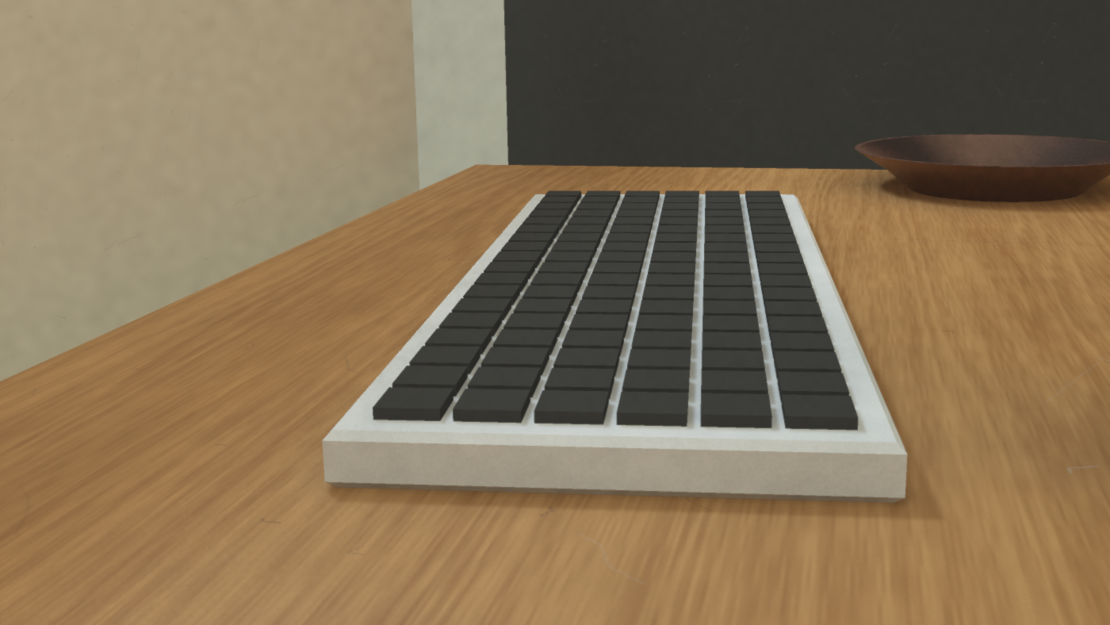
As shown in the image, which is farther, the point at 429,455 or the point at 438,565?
the point at 429,455

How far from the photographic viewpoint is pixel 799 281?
0.421m

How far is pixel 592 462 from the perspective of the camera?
0.285 m

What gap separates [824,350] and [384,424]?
0.397ft

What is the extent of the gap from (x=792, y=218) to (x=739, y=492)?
0.289m

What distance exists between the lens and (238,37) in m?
0.618

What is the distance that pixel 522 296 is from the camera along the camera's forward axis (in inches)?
16.52

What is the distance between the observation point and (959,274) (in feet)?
1.653

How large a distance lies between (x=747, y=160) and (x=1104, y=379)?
59.3 centimetres

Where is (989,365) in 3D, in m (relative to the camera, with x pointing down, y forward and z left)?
(0.016, 0.383, -0.130)

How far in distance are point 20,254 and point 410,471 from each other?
241mm

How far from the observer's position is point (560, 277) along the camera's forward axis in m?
0.433

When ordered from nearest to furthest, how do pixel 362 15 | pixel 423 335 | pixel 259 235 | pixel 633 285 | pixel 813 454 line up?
pixel 813 454 < pixel 423 335 < pixel 633 285 < pixel 259 235 < pixel 362 15

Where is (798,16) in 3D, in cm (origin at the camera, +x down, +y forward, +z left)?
(-21.1, 91.2, -17.3)

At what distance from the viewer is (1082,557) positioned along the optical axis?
0.253 metres

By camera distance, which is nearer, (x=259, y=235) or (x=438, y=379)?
(x=438, y=379)

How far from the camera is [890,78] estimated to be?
2.980ft

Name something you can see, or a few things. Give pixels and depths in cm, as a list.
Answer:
- plate (993, 154): 76.7 cm
